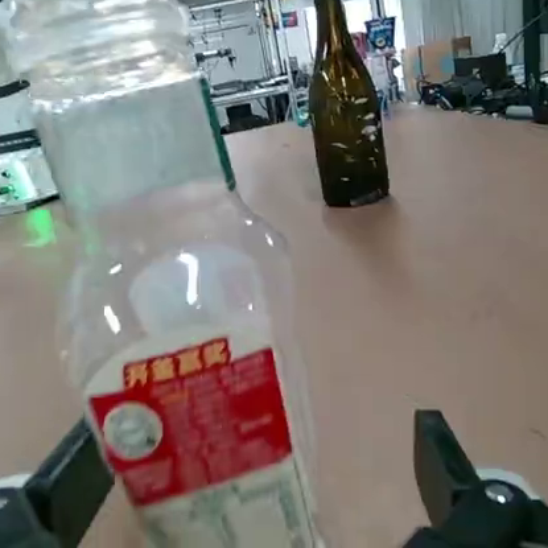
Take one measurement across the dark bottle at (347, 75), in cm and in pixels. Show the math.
Physical span ≈ 6.5 cm
Opposite edges: (312, 81), (367, 73)
Apparent span = √((367 - 312)² + (81 - 73)²) = 56 px
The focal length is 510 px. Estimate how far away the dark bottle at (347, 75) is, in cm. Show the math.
Distance = focal length · physical span / apparent span = 510 · 6.5 / 56 = 59.2 cm
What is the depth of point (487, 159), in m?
0.739
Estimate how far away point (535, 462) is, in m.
0.212
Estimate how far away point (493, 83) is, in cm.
147.0
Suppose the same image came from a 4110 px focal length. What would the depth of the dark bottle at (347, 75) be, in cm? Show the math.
Distance = focal length · physical span / apparent span = 4110 · 6.5 / 56 = 477.1 cm
